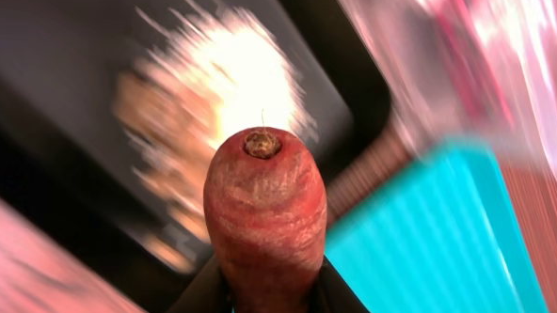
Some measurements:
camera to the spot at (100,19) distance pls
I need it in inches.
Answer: 6.5 inches.
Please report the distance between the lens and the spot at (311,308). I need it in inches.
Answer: 3.3 inches.
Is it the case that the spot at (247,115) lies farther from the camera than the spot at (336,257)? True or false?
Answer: False.
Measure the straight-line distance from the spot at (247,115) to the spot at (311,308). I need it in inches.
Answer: 5.3 inches.
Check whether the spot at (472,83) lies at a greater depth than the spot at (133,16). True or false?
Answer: True.
